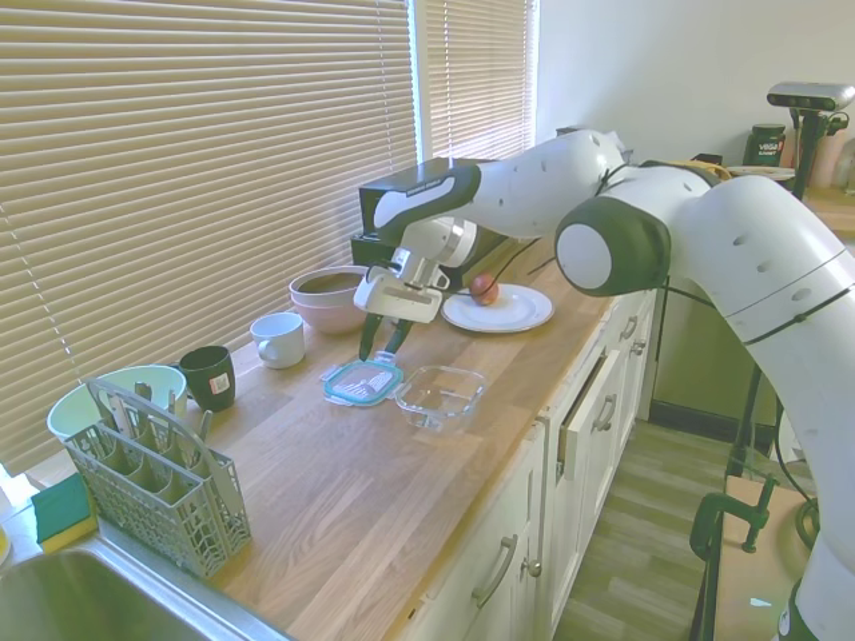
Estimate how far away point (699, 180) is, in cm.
55.6
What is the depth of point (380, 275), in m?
0.924
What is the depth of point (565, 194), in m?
0.615
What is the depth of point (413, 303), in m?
1.012
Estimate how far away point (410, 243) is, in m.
0.843
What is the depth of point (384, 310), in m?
0.964
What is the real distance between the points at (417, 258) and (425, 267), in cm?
2.3
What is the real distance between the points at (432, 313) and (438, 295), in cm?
3.9
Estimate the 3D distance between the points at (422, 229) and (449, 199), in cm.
12.4
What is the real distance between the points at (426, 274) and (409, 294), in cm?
5.8
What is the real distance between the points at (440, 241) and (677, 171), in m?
0.379
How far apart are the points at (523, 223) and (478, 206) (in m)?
0.063
